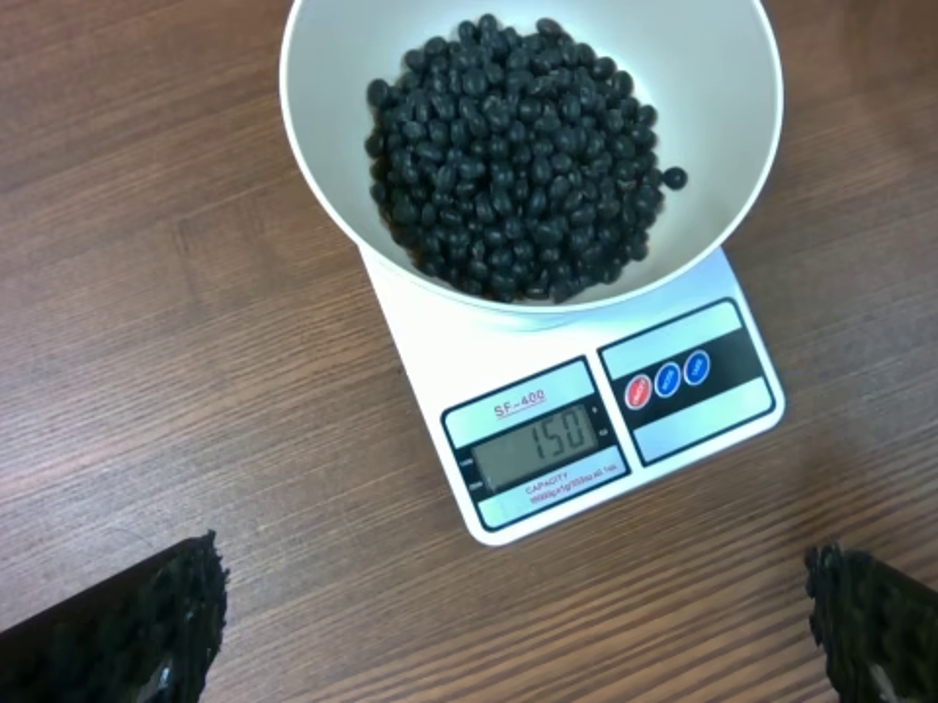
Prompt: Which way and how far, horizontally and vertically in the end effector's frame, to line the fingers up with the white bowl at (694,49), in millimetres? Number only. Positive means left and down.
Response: (-64, -70)

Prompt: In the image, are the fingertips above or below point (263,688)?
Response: above

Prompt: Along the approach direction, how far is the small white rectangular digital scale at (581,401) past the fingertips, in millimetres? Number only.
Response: 167

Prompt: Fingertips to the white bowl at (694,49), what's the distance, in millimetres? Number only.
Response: 229

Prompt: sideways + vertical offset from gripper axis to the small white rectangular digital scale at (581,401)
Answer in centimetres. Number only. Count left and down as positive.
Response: (-2, 7)

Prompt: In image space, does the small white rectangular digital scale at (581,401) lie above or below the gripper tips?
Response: above

